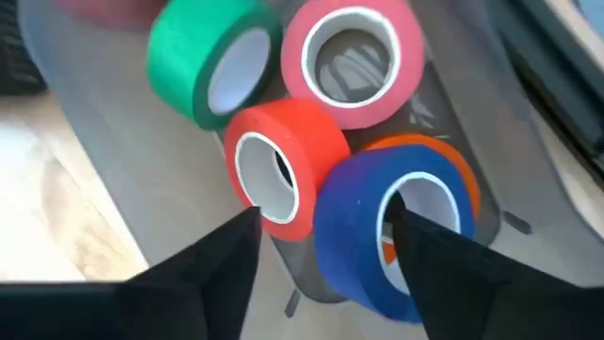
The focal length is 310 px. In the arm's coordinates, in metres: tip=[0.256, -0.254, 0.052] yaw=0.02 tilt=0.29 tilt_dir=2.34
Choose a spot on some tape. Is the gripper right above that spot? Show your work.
Tape: pixel (350, 232)
Where the gripper would land: (330, 220)
Gap right in the image ≈ 0.008 m
Gap up in the image ≈ 0.000 m
Image right, in the arm's axes = (cos(yaw), sin(yaw)) = (cos(0.02), sin(0.02)) = (1.000, 0.020)
Image up, in the arm's axes = (-sin(yaw), cos(yaw)) = (-0.020, 1.000)
Move = gap right * image right + gap up * image up = 0.008 * (1.000, 0.020) + 0.000 * (-0.020, 1.000) = (0.008, 0.000) m
Target = tip + move = (0.256, -0.254) + (0.008, 0.000) = (0.264, -0.254) m
Distance to move = sqrt(0.008^2 + 0.000^2) = 0.008 m
Lined up (within 0.02 m)? 0.008 < 0.02, so yes
